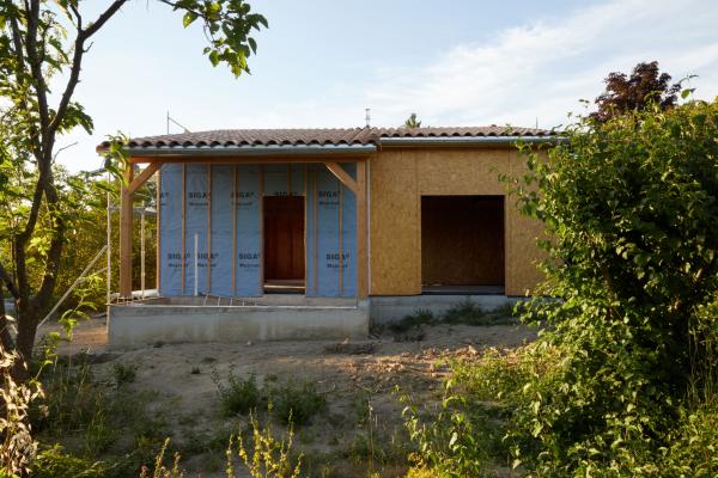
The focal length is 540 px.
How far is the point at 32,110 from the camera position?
2.96 metres

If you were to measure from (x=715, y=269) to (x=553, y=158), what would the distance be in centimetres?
116

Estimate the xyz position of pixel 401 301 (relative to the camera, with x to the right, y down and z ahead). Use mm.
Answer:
(849, 1256, 10820)

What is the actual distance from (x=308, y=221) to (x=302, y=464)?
23.6 ft

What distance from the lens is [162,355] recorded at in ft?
26.3

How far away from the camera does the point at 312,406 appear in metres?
5.35

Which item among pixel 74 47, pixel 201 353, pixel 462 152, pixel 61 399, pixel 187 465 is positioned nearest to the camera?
pixel 74 47

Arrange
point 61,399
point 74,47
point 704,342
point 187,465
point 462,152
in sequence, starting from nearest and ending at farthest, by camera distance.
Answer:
point 74,47
point 704,342
point 187,465
point 61,399
point 462,152

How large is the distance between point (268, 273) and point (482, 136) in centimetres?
697

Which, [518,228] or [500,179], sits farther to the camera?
[518,228]

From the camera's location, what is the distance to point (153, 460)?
4344mm

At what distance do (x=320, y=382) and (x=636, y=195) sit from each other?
166 inches

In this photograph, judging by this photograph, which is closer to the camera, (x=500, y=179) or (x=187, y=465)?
(x=500, y=179)

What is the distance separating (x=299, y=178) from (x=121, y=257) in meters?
3.75

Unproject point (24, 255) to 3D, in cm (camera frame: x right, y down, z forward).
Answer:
(-185, 9, 299)

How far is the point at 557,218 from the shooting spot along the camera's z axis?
3406 mm

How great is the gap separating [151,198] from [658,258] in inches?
742

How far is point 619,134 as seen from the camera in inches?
134

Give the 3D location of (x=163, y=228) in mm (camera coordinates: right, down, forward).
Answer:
(-4045, -210, 11188)

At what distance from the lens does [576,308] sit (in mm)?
3693

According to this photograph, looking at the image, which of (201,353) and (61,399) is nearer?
(61,399)

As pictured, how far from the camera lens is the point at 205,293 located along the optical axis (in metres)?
11.1

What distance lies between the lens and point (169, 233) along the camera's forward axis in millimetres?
11164
